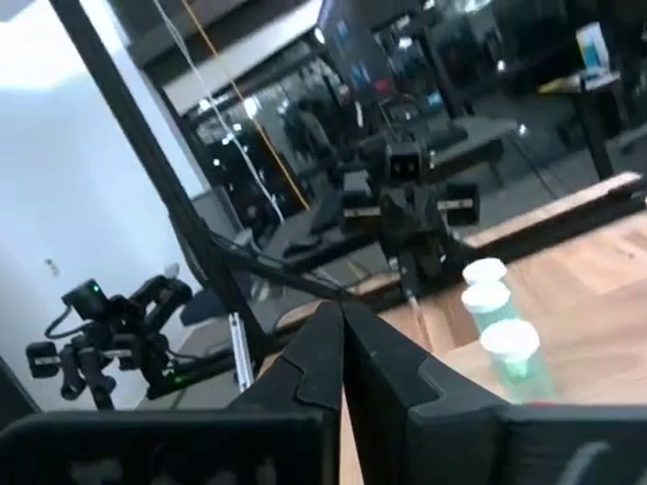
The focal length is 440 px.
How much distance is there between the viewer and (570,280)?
621 mm

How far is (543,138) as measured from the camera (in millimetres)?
3545

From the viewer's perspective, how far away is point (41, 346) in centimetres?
71.7

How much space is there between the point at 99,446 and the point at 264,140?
3.881 meters

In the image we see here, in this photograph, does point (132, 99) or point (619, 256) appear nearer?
point (619, 256)

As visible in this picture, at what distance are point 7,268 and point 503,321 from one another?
117.66 inches

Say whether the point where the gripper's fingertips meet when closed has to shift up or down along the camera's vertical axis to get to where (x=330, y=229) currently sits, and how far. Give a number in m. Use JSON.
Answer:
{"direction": "up", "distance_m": 0.055}

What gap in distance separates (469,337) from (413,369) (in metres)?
0.580

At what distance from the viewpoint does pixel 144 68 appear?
359.7 cm

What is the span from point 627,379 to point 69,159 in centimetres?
346.5

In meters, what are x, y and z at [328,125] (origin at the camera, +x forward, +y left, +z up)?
(3.704, -0.036, 0.987)

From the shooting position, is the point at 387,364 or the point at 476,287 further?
the point at 476,287

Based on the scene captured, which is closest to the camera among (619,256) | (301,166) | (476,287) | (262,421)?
(262,421)

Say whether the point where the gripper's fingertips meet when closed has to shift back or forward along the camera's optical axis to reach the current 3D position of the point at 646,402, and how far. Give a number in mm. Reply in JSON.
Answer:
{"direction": "forward", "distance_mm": 120}

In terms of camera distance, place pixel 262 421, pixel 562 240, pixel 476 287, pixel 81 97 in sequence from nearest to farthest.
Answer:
pixel 262 421
pixel 476 287
pixel 562 240
pixel 81 97

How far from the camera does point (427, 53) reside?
9.871 ft

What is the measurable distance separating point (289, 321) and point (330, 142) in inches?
118.38

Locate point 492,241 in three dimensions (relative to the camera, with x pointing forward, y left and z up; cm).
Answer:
(81.8, -31.0, 0.1)

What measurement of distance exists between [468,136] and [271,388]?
46.51 inches

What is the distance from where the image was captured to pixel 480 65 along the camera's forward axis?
346.9 centimetres

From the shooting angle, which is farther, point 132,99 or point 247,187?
point 247,187

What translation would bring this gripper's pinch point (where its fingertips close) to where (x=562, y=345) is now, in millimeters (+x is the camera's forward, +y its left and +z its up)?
(184, -152, -49)

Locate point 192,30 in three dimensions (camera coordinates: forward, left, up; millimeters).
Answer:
(3438, 1055, 1702)

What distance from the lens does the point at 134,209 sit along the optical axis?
3343 millimetres

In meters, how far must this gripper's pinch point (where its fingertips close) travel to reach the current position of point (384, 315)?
0.682

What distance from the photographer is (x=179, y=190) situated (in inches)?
30.37

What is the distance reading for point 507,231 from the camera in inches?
33.90
